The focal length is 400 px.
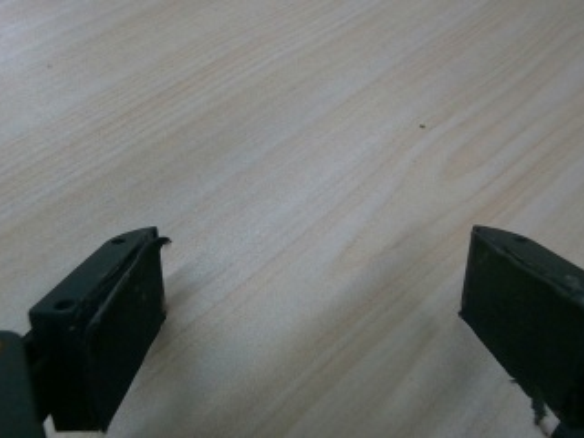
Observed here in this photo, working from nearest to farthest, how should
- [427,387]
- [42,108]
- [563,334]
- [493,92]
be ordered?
[563,334] < [427,387] < [42,108] < [493,92]

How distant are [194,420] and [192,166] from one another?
0.243ft

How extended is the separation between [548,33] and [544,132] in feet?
0.176

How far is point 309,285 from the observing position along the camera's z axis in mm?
116

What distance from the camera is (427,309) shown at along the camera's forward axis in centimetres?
11.7

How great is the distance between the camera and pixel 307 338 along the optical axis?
110mm

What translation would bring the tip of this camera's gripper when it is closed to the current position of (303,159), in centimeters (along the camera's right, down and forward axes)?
(-0.3, -2.7, 1.9)

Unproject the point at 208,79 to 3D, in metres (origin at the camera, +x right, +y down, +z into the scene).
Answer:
(-0.030, -0.051, 0.143)

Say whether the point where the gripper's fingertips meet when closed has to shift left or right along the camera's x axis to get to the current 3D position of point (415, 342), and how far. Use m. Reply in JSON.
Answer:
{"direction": "right", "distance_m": 0.028}

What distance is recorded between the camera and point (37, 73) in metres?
0.136

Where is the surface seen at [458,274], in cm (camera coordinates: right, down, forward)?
(5.1, 1.7, 12.2)

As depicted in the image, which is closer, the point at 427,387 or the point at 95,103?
the point at 427,387

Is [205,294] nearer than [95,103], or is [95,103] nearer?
[205,294]

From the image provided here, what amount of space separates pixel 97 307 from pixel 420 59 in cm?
14.6

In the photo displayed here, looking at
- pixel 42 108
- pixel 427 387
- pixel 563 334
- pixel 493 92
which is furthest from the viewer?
pixel 493 92

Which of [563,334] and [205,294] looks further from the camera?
[205,294]

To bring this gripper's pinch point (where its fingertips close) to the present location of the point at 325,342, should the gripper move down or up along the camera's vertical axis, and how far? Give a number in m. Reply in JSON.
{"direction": "down", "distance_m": 0.027}

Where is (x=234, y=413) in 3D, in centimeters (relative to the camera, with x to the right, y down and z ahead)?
(-1.5, 5.0, 10.1)

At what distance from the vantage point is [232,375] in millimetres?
104

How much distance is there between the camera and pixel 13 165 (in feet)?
0.400

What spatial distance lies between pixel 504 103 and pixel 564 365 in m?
0.115

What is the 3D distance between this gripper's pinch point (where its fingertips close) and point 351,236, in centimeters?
1.5

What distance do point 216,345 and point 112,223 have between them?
4.8 centimetres

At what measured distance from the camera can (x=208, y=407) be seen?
101 mm

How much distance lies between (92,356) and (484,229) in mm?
81

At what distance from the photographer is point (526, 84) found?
15.7 cm

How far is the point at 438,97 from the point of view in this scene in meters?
0.150
